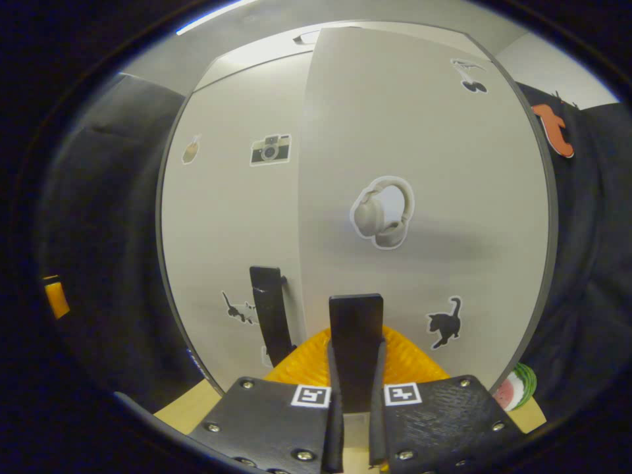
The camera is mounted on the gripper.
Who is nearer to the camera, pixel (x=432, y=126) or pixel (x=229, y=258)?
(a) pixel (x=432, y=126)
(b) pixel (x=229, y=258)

(a)

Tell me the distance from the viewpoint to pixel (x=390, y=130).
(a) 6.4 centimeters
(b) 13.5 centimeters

(b)

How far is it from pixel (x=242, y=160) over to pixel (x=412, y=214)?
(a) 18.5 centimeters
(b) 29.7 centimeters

(a)

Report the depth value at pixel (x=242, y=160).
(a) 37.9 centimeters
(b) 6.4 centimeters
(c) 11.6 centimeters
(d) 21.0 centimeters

(d)

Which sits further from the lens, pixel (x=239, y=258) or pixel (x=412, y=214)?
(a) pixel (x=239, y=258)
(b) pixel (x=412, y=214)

(a)

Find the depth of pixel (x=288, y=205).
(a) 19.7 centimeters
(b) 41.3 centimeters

(a)

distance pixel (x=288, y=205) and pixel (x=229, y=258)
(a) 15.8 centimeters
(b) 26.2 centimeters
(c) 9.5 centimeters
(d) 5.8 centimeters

(c)

